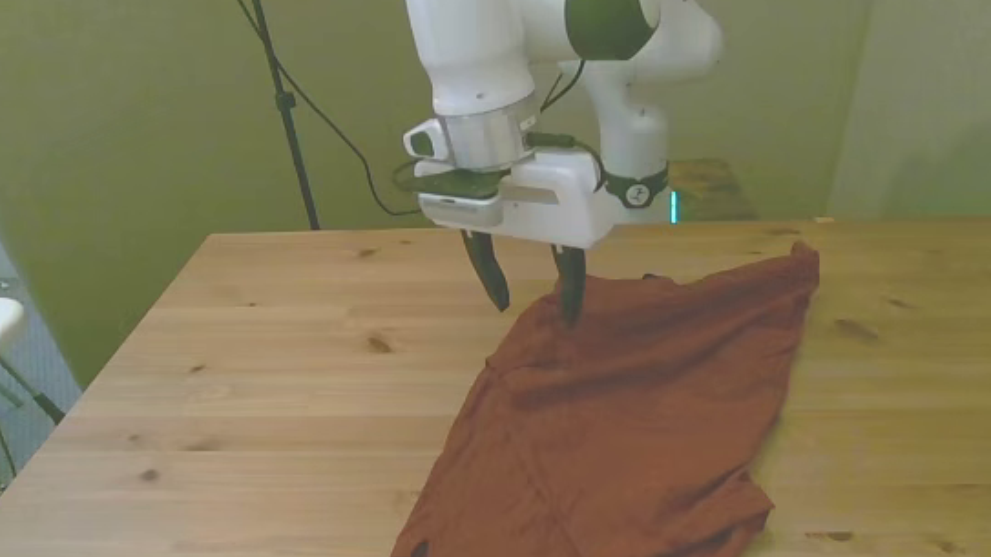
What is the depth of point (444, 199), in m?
0.686
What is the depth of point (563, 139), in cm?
57.8
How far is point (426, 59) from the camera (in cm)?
56.3
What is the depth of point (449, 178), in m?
0.668
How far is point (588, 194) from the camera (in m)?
0.587
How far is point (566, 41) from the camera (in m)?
0.593
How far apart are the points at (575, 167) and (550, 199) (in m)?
0.040
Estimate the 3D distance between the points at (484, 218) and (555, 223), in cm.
8.2
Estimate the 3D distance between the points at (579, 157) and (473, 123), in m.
0.089
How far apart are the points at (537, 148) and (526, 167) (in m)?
0.018
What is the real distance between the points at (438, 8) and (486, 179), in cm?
14.6
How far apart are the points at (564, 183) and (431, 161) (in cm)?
13.9
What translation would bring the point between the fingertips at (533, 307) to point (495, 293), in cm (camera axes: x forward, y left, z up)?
1.1, 3.9, 1.4
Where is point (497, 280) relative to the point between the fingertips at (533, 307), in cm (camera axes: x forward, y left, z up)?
0.9, 3.7, 2.7
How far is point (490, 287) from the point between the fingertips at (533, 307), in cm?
4.9
